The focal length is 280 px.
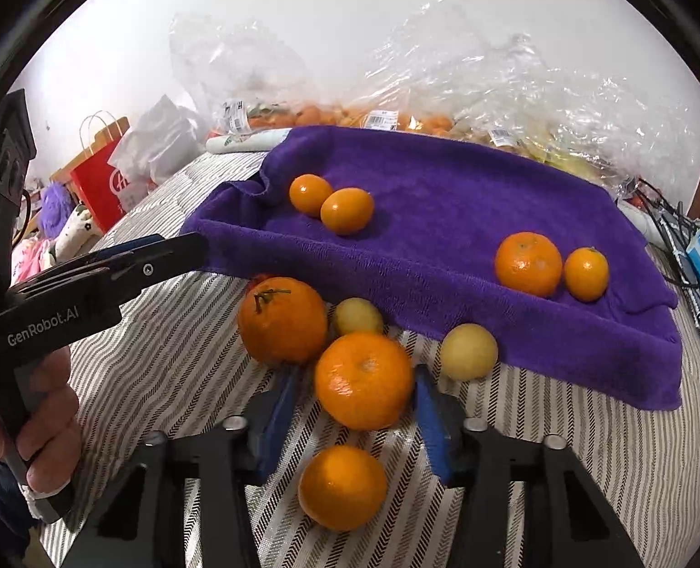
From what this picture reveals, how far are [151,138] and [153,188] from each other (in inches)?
5.49

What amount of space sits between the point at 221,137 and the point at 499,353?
466mm

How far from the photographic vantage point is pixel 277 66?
294 millimetres

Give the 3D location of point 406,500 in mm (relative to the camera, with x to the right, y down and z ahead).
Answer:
(23, 88, 87)

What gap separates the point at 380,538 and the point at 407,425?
0.053 meters

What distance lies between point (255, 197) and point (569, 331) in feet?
0.722

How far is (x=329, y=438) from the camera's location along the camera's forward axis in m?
0.109

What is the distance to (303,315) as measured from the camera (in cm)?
11.9

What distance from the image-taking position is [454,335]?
4.64 inches

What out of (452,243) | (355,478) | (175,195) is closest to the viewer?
(355,478)

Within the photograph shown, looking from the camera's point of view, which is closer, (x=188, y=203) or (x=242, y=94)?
(x=188, y=203)

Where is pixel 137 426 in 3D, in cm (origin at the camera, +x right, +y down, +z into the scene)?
(-12.1, 7.8, 10.8)

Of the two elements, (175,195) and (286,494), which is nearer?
(286,494)

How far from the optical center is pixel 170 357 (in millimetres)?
142

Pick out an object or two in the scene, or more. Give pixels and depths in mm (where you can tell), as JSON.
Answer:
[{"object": "mandarin", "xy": [363, 381], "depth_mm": 98}, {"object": "red paper bag", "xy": [103, 180]}, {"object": "purple towel", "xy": [464, 202], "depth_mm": 220}]

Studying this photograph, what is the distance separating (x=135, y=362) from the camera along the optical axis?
0.459 feet

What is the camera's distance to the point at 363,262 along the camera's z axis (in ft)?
0.427

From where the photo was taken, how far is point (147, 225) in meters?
0.268
